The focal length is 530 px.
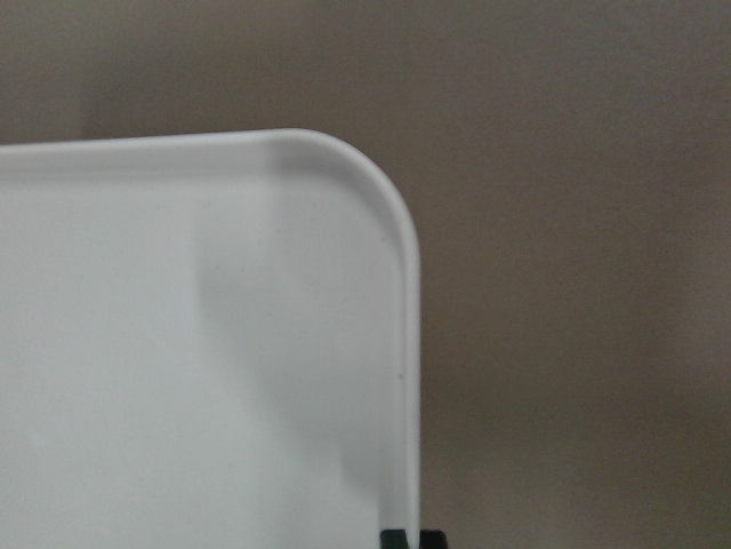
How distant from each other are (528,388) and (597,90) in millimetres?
127

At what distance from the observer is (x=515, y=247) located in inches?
8.90

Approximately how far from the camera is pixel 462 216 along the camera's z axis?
231 mm

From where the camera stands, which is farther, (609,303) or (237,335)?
(609,303)

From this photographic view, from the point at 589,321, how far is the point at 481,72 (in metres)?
0.11

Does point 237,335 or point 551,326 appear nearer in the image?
point 237,335

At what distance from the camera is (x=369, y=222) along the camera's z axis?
211 millimetres

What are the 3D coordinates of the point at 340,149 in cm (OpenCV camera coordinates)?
(-1.0, -5.0, 21.3)

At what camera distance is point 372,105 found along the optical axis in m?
0.24

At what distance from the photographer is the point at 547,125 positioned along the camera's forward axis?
0.21m

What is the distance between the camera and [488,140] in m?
0.22

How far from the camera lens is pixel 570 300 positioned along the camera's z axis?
0.730 feet

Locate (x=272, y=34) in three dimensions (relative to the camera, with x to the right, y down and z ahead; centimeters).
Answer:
(-4.4, -11.0, 24.5)

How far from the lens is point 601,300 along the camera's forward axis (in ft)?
0.72

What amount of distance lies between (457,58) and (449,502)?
0.666ft

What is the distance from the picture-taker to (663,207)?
206mm

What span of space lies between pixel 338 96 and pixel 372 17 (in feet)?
0.12

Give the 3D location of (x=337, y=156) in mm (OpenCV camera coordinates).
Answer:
(-12, -46, 210)

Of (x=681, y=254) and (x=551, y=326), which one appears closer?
(x=681, y=254)

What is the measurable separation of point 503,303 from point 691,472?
10.3 cm

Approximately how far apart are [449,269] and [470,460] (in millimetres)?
91
